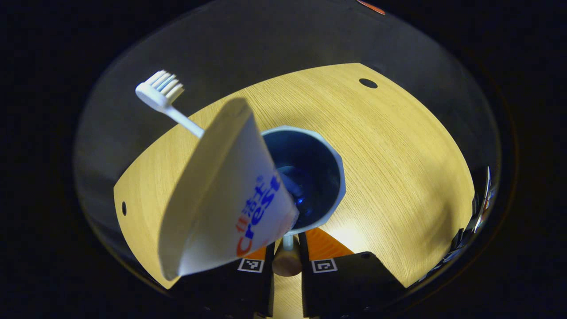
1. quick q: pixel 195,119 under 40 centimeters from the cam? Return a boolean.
True
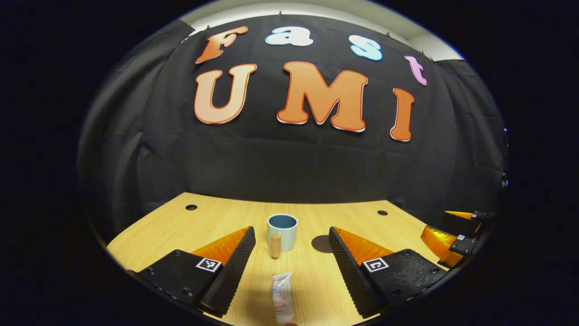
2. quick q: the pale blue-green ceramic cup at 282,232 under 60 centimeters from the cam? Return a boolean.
True
